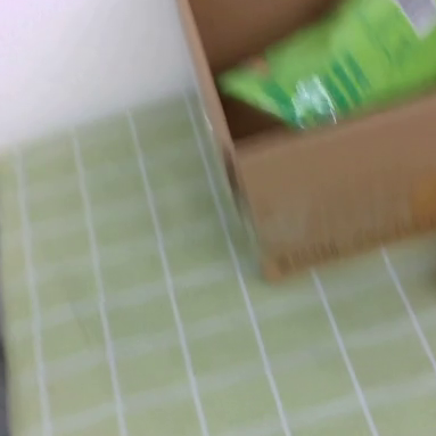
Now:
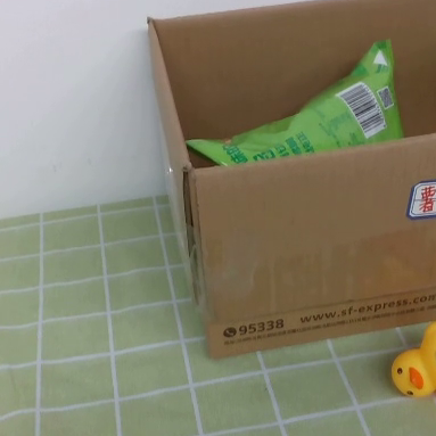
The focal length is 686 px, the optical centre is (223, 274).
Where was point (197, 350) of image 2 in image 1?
[252, 273]
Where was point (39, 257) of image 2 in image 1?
[80, 179]
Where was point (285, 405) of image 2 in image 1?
[342, 327]
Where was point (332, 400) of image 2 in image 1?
[389, 317]
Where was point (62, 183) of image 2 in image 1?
[87, 90]
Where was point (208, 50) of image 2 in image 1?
out of view
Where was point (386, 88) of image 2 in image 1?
out of view
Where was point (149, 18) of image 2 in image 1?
out of view
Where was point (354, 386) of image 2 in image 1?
[409, 300]
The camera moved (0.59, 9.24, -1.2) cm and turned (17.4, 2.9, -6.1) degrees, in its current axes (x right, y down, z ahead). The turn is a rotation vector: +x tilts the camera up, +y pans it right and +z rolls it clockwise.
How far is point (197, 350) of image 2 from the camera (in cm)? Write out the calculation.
Same point in image 1: (252, 273)
Lens distortion: small
With the camera's turn undone = (252, 273) rotated by (-17.4, -2.9, 6.1) degrees = (206, 489)
Disparity in y = 489 − 350 = 139 px
Pixels from centre = 489 − 274 = 215 px
Depth = (focal length × move down − pixels from centre × move ahead) ÷ disparity = (686 × 9.24 − 215 × (-1.2)) ÷ 139 = (6338.64 − (-258)) ÷ 139 = 6596.64 ÷ 139 = 47.5 cm
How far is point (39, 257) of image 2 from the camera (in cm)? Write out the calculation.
Same point in image 1: (80, 179)
Lens distortion: small
With the camera's turn undone = (80, 179) rotated by (-17.4, -2.9, 6.1) degrees = (43, 372)
Disparity in y = 372 − 257 = 115 px
Pixels from centre = 372 − 274 = 98 px
Depth = (focal length × move down − pixels from centre × move ahead) ÷ disparity = (686 × 9.24 − 98 × (-1.2)) ÷ 115 = (6338.64 − (-117.6)) ÷ 115 = 6456.24 ÷ 115 = 56.1 cm
